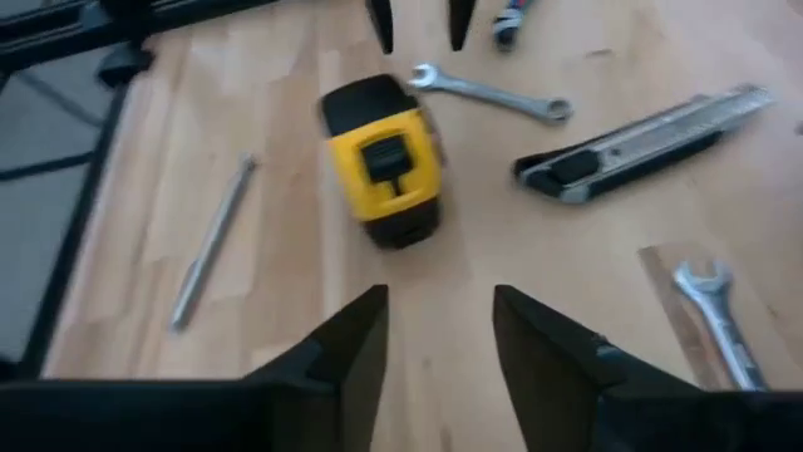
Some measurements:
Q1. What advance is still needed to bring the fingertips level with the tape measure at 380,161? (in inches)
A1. 3.7 in

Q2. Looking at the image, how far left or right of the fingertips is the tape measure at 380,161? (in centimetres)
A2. 2.1 cm to the left

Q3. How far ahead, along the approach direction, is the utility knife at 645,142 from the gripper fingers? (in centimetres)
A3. 13.8 cm

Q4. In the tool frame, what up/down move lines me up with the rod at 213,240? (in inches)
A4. 1.8 in down

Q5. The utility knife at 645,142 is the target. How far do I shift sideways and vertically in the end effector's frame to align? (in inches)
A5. 5.1 in to the right, 0.8 in up

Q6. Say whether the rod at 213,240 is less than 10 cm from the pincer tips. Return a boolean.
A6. false

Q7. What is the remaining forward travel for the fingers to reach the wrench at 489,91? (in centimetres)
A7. 20.7 cm

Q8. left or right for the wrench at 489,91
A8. right

